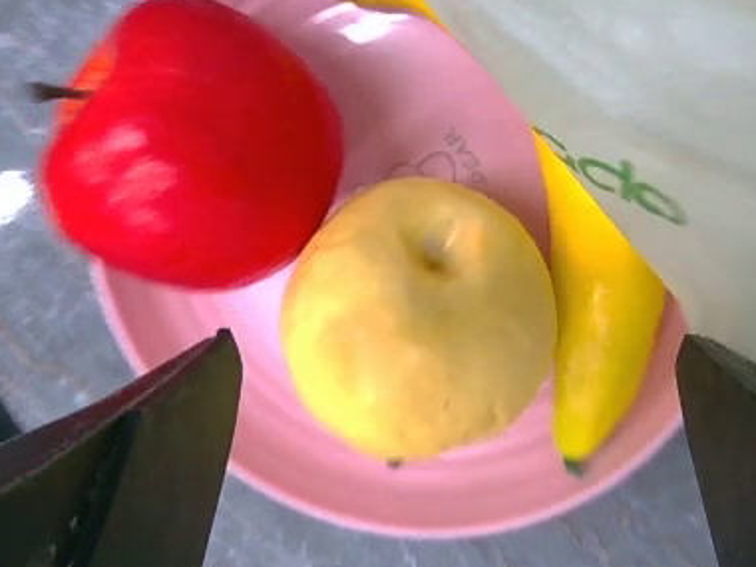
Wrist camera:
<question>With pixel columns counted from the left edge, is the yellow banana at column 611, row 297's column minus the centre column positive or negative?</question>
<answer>positive</answer>
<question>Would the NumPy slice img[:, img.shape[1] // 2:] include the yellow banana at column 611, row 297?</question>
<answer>yes</answer>
